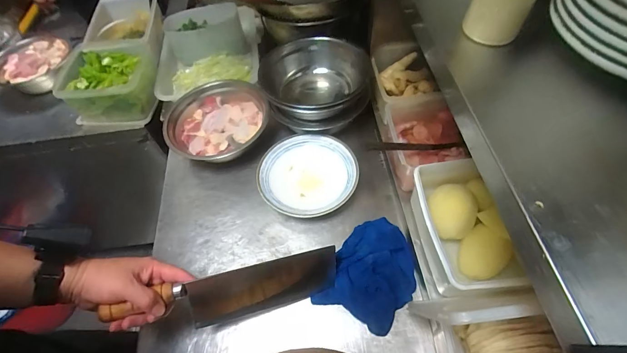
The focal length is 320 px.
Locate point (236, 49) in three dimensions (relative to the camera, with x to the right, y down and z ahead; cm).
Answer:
(-21.5, -35.4, 89.8)

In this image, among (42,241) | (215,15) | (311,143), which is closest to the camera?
(42,241)

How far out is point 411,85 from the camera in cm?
67.2

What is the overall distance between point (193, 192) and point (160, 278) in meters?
0.26

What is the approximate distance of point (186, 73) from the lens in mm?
884

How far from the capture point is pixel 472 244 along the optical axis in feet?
1.62

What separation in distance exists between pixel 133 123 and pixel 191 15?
0.34m

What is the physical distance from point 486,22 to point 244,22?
2.987 feet

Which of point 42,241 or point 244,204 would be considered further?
point 244,204

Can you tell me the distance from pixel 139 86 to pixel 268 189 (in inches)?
16.93

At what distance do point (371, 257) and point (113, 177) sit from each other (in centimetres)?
74.5

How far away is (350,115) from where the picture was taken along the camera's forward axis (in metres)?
0.67

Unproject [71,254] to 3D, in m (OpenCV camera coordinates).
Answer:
(-0.303, 0.097, 0.402)

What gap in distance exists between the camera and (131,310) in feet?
1.39

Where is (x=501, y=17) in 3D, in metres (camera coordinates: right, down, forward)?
(0.200, -0.169, 0.342)

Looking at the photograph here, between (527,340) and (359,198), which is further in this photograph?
(359,198)

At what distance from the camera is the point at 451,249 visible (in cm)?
50.2

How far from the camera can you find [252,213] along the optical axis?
0.64 m

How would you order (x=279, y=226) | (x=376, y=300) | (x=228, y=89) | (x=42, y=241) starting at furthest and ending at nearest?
(x=228, y=89)
(x=279, y=226)
(x=376, y=300)
(x=42, y=241)

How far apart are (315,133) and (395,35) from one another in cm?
33.7

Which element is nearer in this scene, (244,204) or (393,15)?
(244,204)

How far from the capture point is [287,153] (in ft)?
2.26

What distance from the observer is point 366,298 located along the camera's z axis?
525 millimetres
